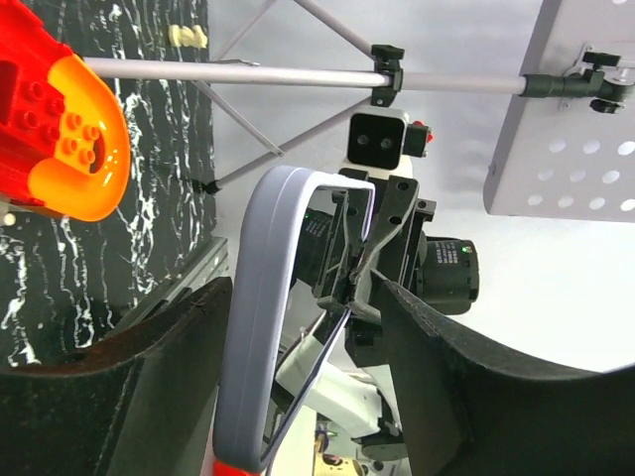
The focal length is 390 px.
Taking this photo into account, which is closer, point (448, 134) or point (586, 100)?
point (586, 100)

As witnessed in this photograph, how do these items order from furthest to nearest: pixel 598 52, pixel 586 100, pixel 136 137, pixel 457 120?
1. pixel 457 120
2. pixel 586 100
3. pixel 598 52
4. pixel 136 137

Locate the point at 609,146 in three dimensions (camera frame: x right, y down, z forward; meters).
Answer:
(0.391, -0.124, 0.501)

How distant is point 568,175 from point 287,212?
0.586m

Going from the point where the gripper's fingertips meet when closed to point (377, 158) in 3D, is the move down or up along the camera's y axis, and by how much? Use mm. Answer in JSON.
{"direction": "up", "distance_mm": 83}

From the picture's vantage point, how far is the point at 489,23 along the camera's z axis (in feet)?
1.853

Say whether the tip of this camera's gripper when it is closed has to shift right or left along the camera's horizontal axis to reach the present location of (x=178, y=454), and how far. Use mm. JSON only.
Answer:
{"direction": "left", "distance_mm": 29}

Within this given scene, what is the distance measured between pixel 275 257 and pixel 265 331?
16mm

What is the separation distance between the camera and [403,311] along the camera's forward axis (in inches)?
4.39

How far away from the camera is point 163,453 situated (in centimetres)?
8.0

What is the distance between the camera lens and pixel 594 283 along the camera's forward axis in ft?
2.288

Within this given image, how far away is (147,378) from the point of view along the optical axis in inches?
2.82

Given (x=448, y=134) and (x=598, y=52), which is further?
(x=448, y=134)

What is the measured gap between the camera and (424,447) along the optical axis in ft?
0.299

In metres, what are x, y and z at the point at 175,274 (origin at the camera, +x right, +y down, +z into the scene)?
(-0.182, 0.044, 0.522)

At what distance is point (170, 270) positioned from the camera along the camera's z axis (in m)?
0.505

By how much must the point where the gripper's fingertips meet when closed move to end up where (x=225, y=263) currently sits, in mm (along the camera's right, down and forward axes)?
(-164, 25, 613)

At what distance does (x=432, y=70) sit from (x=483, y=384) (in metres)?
0.629

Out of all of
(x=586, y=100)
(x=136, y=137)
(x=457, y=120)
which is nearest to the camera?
(x=136, y=137)

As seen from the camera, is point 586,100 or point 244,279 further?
point 586,100

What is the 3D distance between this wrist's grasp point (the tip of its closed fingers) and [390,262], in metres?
0.122

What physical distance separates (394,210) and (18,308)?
0.258 metres

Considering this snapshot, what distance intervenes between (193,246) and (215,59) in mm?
272

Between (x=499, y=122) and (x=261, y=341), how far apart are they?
2.101 ft

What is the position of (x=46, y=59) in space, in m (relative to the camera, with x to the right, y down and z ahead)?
(-0.149, -0.103, 0.216)

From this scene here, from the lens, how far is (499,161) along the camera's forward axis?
0.548 metres

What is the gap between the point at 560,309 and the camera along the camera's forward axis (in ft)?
2.386
